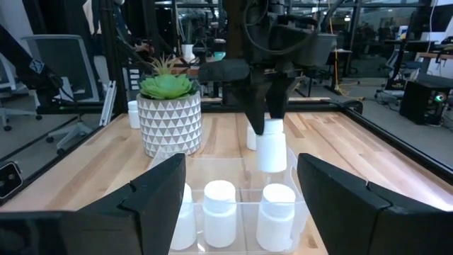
Q1. If my eyes are on the white cap at <279, 195> and I'm where the camera is, should I glance right or left to spot the bottle at <132, 116>?
A1. Left.

Q2. Once the picture is given a quarter turn to the right, is the white cap at <279, 195> positioned higher or lower than the bottle at <132, 116>?
A2. Lower.

Q3. If the image is read out row by row starting from the top, is the white cap at <279, 195> reached after the bottle at <132, 116>?
A3. Yes.

Q4. Suppose both were swapped for identical balls at the same spots. Which ball would appear larger, the bottle at <132, 116> or the white cap at <279, 195>?
A4. The white cap.

Q5. If a printer prints this photo starting from its top edge, which of the white cap at <279, 195> or the bottle at <132, 116> gets printed first?
A5. The bottle.

